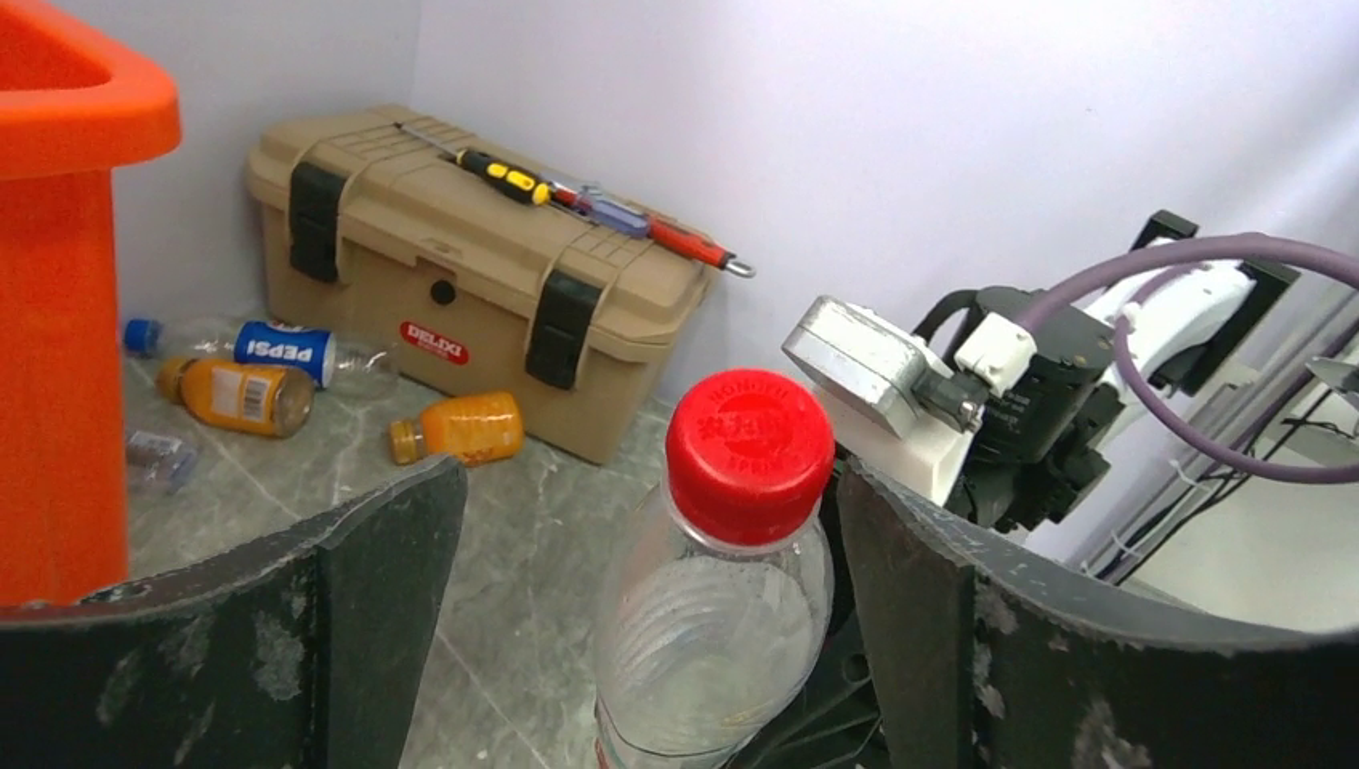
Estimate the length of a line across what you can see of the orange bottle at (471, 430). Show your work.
Real size ≈ 11.9 cm
Opposite edges: (389, 441), (521, 424)
Size in pixels = √((521 - 389)² + (441 - 424)²) = 133 px
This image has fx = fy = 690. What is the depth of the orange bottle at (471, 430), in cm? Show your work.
Distance = focal length × real size / size in pixels = 690 × 11.9 / 133 = 61.7 cm
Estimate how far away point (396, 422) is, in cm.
64.2
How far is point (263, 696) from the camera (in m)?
0.078
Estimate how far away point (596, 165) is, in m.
0.821
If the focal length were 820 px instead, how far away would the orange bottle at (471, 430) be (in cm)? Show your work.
Distance = focal length × real size / size in pixels = 820 × 11.9 / 133 = 73.4 cm
